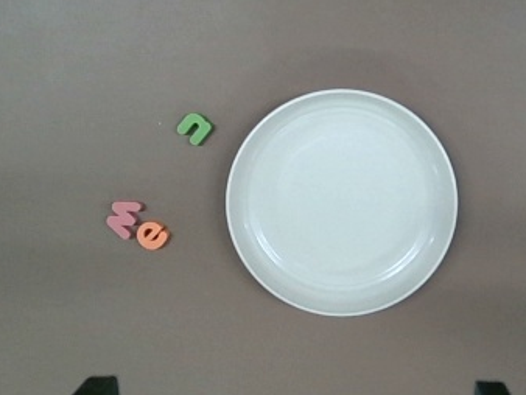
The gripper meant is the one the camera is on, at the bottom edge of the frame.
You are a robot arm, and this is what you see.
- Does the plate located at column 343, row 195 appear on the left or right relative to the tool tip?
- Right
- What is the depth value of the plate located at column 343, row 195, in m?
- 0.534 meters
